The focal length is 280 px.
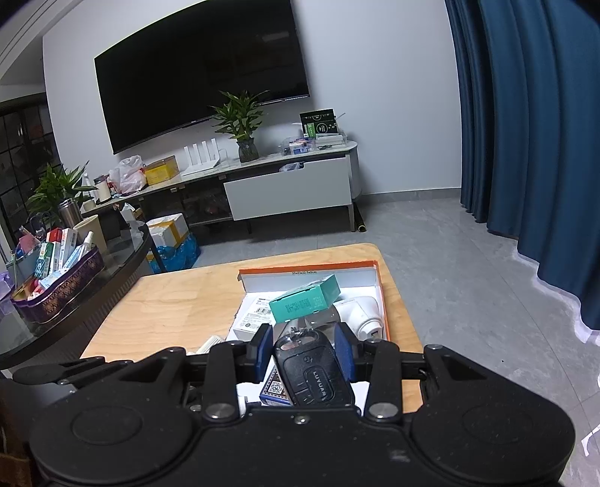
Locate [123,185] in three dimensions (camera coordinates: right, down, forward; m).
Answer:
(-1.069, -0.460, 1.386)

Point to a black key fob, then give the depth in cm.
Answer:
(313,369), 10.9 cm

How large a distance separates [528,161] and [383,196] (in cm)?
97.6

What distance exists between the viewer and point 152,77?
1279 mm

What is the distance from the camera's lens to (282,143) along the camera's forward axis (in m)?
1.42

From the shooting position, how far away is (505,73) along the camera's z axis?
29.99 inches

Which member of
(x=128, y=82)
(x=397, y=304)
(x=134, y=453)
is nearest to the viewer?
(x=134, y=453)

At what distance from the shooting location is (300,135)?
5.034 ft

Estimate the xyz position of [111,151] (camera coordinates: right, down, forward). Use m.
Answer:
(-1.399, -0.820, 1.595)

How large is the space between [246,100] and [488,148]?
1.27 m

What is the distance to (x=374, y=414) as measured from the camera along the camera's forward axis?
0.06m

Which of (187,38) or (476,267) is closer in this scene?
(476,267)

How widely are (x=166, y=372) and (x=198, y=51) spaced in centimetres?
178.8

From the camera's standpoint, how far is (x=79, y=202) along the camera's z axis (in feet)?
2.50

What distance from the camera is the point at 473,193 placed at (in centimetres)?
134.6

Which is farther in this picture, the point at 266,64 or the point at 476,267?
the point at 266,64

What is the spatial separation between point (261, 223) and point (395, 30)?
1.46m

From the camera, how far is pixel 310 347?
11.6 centimetres
